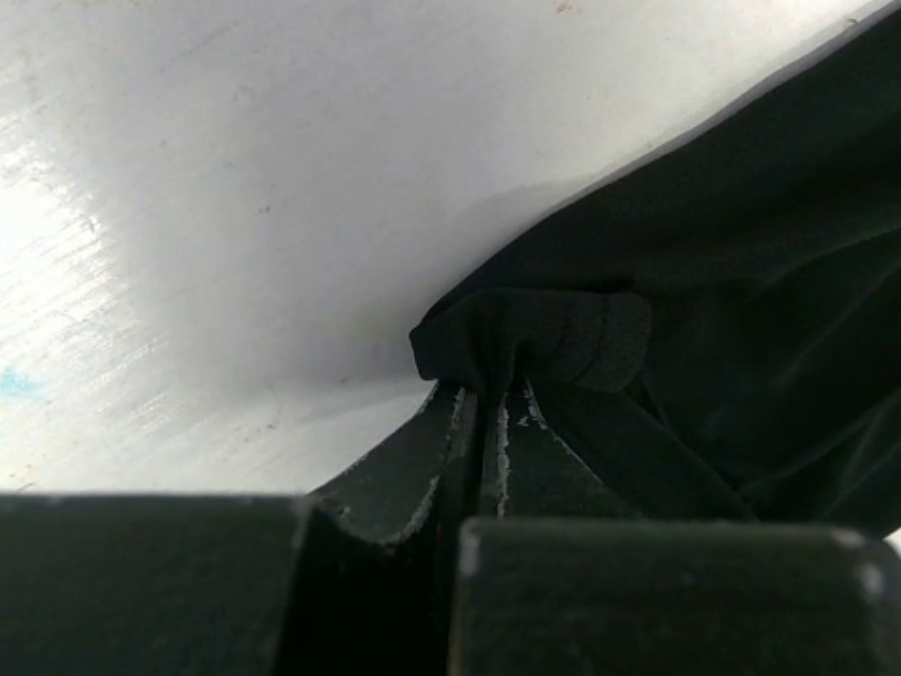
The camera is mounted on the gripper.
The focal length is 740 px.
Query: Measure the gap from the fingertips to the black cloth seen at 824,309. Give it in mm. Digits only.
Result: 87
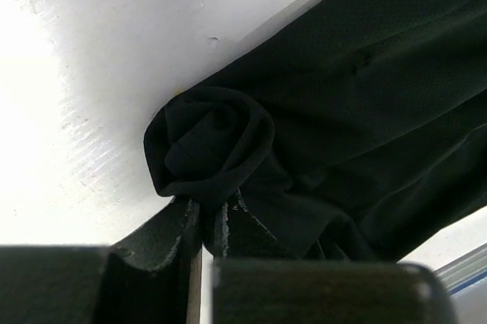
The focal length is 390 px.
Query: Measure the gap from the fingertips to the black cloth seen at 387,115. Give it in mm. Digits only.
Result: 71
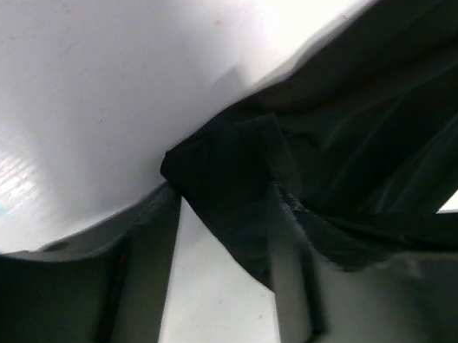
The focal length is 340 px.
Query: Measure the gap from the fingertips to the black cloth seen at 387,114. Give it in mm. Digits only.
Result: 109
